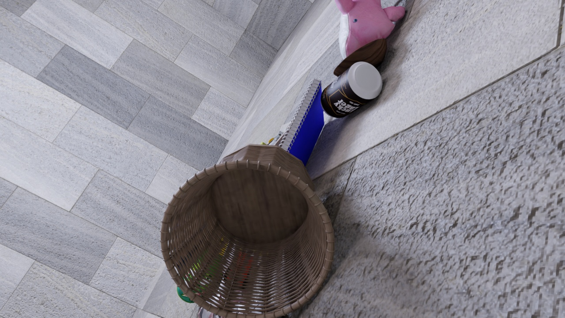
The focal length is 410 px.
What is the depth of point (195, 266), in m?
1.026
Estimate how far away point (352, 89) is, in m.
0.736
